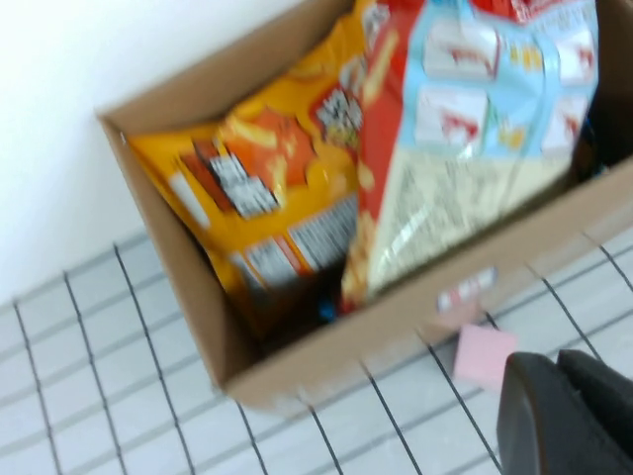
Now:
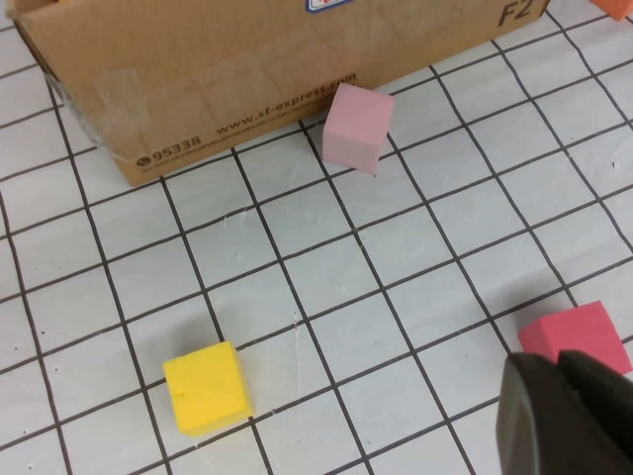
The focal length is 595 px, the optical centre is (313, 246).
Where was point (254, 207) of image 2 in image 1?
[397, 434]
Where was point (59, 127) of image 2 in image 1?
hidden
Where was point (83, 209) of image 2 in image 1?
[250, 443]
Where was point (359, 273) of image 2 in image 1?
out of view
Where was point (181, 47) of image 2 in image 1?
[338, 361]
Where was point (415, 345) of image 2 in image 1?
out of view
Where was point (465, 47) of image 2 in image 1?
[574, 258]
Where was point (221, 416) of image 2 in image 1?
out of view
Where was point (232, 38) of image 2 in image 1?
[378, 341]
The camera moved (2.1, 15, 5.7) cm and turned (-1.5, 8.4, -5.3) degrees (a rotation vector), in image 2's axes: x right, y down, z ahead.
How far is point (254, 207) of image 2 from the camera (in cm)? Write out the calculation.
Same point in image 1: (397, 434)
Lens distortion: small
Corrected for the turn = (397, 434) rotated by (1.5, -8.4, 5.3) degrees = (292, 418)
Disparity in y = 418 - 207 = 211 px
Pixels from centre = 418 - 246 = 172 px
Depth = (focal length * move down - pixels from centre * move ahead) / disparity = (595 * 15 - 172 * 5.7) / 211 = (8925 - 980.4) / 211 = 7944.6 / 211 = 37.7 cm
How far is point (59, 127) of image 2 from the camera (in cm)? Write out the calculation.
Same point in image 1: hidden, so can't triangulate
Estimated depth: about 40.5 cm
